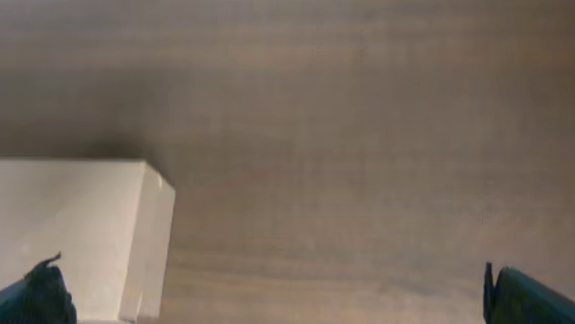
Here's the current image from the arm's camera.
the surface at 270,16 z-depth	58 cm.
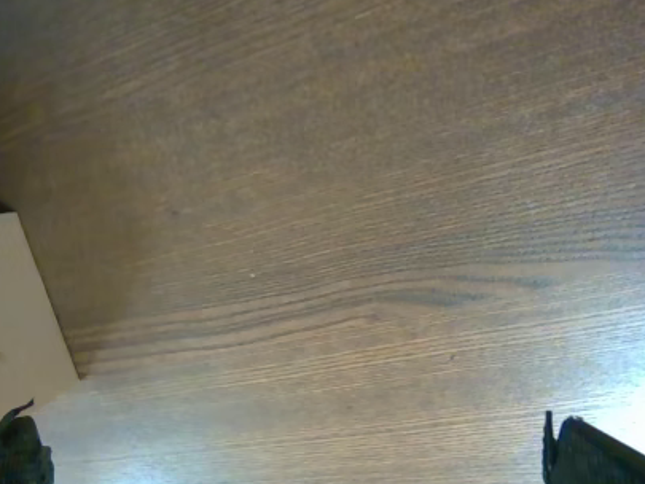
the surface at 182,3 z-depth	31 cm.
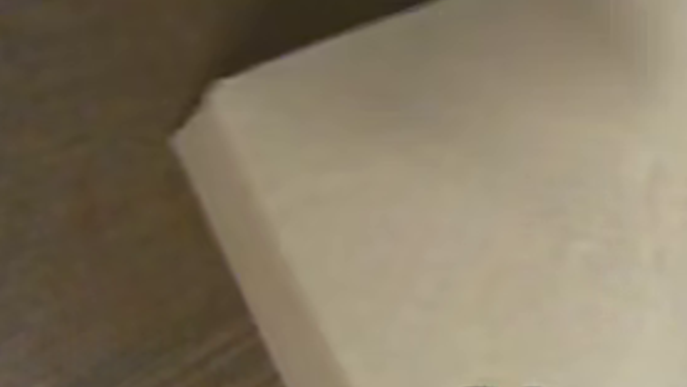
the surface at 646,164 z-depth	19 cm.
